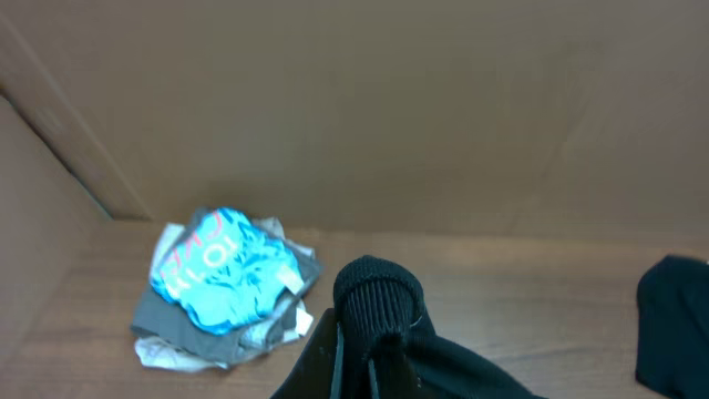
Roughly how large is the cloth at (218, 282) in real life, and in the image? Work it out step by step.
True span ≈ 17.6 cm
Endpoints: (189, 315), (263, 233)
Span in pixels = √((263 - 189)² + (315 - 233)²) = 110 px
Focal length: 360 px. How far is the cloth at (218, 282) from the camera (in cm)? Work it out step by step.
Distance from the camera = focal length · true span / span in pixels = 360 · 17.6 / 110 = 57.6 cm
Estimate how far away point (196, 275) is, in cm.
61.0
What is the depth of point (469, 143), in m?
0.624
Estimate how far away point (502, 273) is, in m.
0.761
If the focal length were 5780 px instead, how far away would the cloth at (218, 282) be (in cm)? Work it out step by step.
Distance from the camera = focal length · true span / span in pixels = 5780 · 17.6 / 110 = 924.8 cm
